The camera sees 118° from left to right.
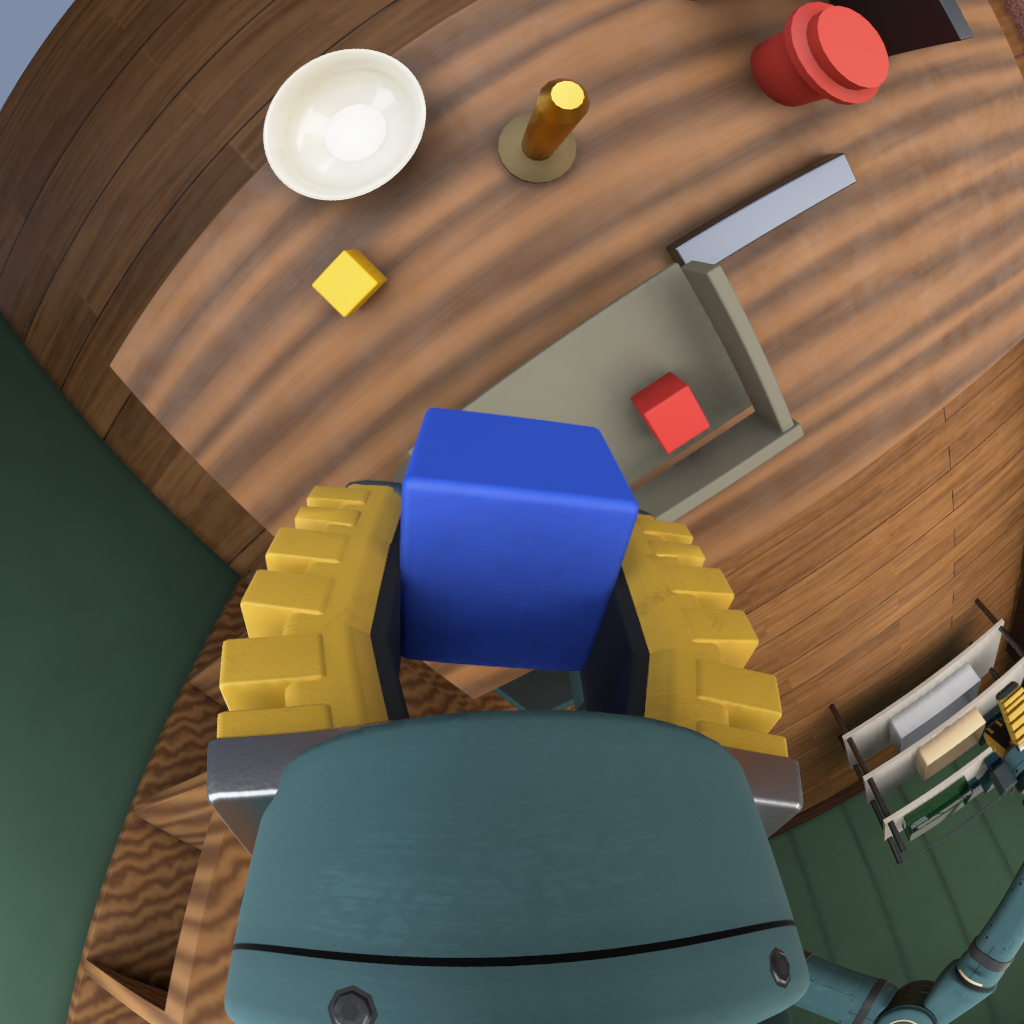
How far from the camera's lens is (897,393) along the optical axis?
1.396 feet

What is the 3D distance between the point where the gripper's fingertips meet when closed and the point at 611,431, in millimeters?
297

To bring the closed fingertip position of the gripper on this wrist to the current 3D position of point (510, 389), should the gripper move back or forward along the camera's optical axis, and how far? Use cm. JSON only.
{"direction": "forward", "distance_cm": 25.2}

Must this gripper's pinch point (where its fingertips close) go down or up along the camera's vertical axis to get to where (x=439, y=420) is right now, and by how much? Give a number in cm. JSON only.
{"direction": "up", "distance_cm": 3.4}

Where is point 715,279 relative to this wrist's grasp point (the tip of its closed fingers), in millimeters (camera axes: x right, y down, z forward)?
(131, -160, 152)

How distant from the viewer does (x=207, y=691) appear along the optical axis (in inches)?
42.06

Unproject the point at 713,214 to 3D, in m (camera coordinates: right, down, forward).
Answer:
(0.169, -0.249, 0.340)

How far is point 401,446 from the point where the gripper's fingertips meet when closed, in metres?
0.346

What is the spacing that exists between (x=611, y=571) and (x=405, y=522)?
0.129 feet

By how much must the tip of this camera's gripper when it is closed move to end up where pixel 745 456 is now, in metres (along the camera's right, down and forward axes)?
(0.176, -0.056, 0.221)

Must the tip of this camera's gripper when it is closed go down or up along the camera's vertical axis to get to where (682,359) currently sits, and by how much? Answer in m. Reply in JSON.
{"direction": "up", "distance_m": 0.134}

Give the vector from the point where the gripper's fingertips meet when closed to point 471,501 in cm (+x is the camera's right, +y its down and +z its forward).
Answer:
(-0.3, -1.6, -3.4)

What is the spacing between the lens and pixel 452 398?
1.379ft

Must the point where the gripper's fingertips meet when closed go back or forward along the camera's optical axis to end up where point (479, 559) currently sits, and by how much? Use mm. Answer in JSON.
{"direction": "back", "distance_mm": 28}

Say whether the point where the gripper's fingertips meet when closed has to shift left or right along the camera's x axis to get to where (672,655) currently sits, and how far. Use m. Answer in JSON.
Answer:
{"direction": "right", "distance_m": 0.030}

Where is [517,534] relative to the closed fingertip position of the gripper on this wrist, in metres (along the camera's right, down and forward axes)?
(0.004, -0.011, -0.031)

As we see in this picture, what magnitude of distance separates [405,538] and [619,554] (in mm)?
39

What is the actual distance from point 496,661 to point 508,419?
54mm

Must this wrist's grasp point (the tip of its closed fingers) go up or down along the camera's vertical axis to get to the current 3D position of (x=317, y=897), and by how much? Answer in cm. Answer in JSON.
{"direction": "down", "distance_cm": 1.7}

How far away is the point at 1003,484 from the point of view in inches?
56.82
